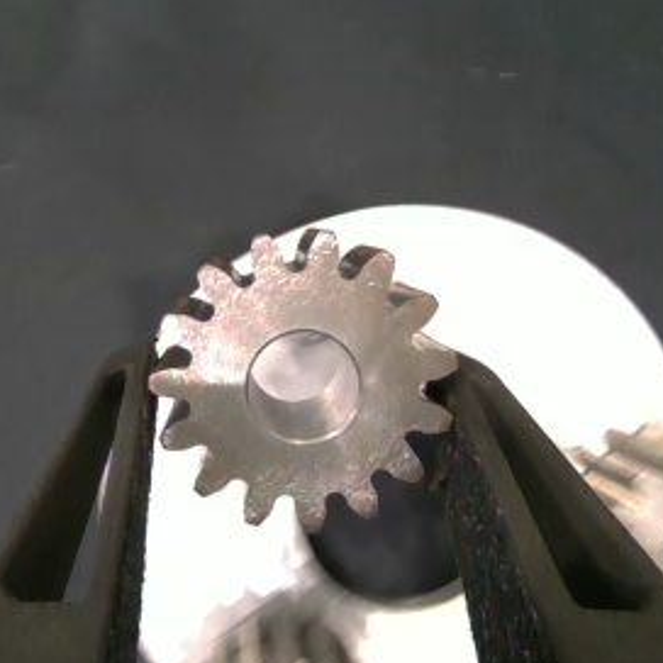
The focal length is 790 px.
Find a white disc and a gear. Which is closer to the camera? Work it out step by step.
White disc: at (574, 342), depth: about 18.2 cm
Gear: at (303, 403), depth: about 11.2 cm
Comparison: 11.2 < 18.2
Closer to the camera: gear
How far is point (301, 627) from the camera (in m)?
0.186
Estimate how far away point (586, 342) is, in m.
0.182
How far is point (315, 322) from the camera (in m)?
0.106
